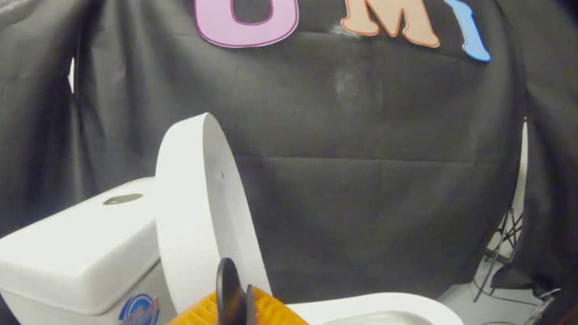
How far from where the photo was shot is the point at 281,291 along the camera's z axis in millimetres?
746

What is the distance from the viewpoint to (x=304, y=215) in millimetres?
720

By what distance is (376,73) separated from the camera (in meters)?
0.707

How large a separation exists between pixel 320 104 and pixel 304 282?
0.587m

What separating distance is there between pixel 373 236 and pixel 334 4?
0.776 meters

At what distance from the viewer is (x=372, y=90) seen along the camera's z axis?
0.713 meters

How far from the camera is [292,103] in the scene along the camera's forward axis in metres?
0.690

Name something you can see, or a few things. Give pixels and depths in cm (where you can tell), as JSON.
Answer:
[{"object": "round blue sticker", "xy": [139, 314], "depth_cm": 13.9}, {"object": "pale floor", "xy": [488, 302]}, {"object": "small round flush button", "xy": [123, 199]}, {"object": "rounded white plastic toilet lid", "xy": [196, 211]}]

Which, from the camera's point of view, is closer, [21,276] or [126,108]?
[21,276]

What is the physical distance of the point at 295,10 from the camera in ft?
2.147

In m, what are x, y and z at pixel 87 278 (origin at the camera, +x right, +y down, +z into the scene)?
(-0.107, 0.072, 0.104)

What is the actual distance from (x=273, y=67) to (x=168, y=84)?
27.9 centimetres

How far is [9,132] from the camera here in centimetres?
33.8

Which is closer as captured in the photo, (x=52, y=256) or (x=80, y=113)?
(x=52, y=256)

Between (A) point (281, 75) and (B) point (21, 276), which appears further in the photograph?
(A) point (281, 75)

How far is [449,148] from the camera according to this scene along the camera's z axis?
0.752 m

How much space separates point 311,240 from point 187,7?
2.779 feet

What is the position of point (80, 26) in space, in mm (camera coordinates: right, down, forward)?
(-534, -464, 490)
